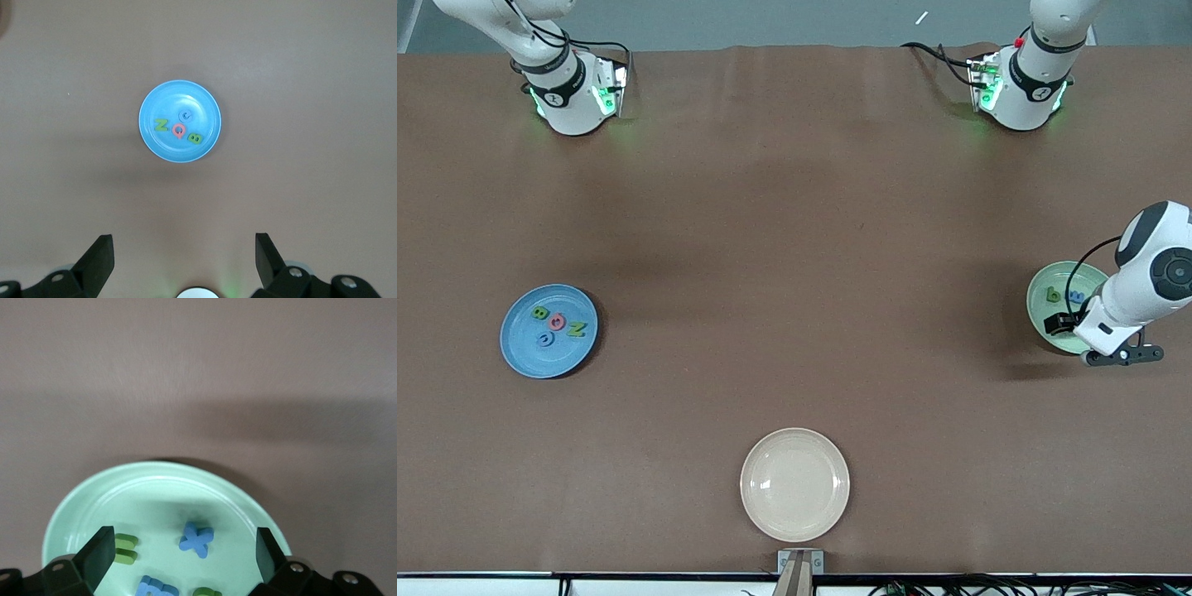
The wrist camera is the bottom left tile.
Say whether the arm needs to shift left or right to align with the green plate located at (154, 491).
That's left.
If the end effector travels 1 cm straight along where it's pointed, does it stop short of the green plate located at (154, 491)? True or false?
True
